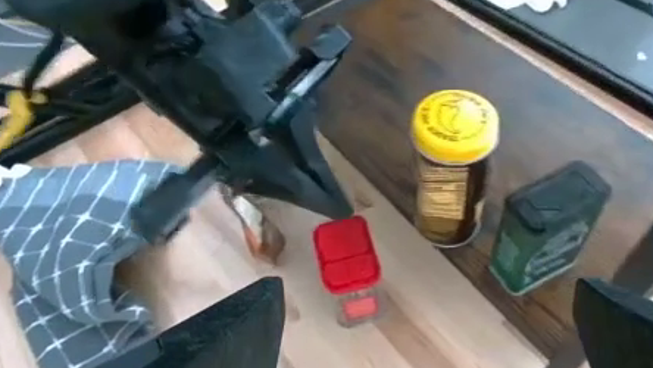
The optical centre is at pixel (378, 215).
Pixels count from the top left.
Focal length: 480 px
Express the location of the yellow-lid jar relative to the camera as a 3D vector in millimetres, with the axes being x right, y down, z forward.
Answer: (38, -28, 282)
